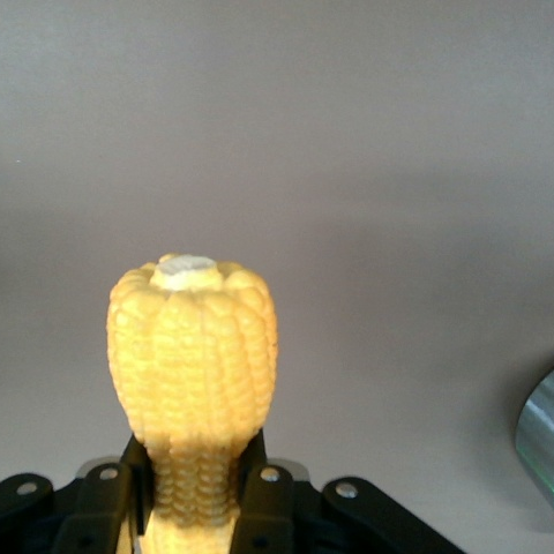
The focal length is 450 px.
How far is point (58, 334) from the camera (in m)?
0.494
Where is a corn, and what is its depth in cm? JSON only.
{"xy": [192, 349], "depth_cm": 11.4}
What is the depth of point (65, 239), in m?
0.454
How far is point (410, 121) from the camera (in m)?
0.399
